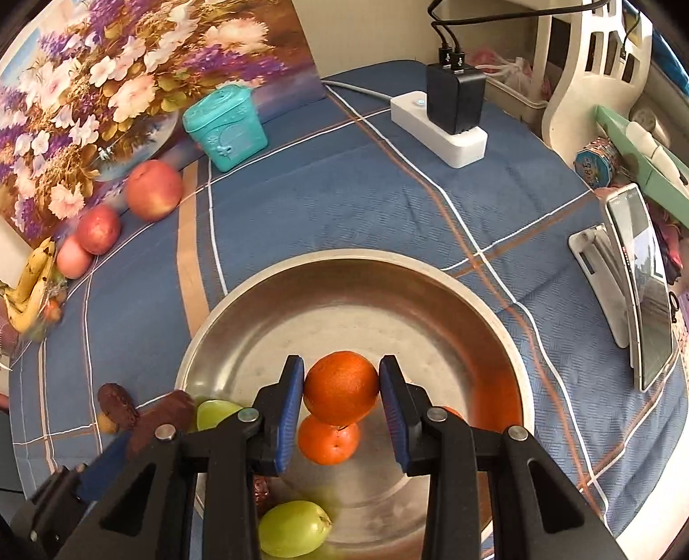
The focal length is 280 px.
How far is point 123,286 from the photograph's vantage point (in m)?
0.25

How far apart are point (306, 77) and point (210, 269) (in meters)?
0.29

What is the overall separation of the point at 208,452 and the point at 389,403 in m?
0.06

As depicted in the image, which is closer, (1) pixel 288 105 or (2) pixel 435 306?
(2) pixel 435 306

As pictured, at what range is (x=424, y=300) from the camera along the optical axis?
0.563 feet

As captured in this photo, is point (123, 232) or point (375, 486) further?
point (123, 232)

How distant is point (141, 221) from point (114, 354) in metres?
0.18

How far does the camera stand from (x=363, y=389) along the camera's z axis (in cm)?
10.7

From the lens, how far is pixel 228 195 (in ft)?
0.88

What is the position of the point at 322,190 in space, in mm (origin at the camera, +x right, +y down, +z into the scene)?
(-20, -82, 243)

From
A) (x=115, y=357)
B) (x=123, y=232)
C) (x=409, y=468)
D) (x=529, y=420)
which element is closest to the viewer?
(x=409, y=468)

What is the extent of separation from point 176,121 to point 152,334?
0.28m

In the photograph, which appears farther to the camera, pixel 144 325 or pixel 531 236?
pixel 144 325

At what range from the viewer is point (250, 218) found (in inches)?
9.56

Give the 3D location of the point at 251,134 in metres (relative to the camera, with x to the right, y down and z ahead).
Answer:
(-0.106, -0.171, 0.275)

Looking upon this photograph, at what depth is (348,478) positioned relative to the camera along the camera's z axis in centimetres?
14.6

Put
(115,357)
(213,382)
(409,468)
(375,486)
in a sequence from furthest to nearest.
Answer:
(115,357)
(213,382)
(375,486)
(409,468)

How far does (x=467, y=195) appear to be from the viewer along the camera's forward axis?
215 mm

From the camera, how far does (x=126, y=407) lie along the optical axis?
0.17m

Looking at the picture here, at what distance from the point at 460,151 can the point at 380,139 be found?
3.58 inches

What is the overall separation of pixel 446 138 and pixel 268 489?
0.32 m

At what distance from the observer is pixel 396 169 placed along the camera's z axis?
24.1 centimetres

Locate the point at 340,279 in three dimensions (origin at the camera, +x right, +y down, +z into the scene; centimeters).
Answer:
(-0.2, 0.0, 18.7)
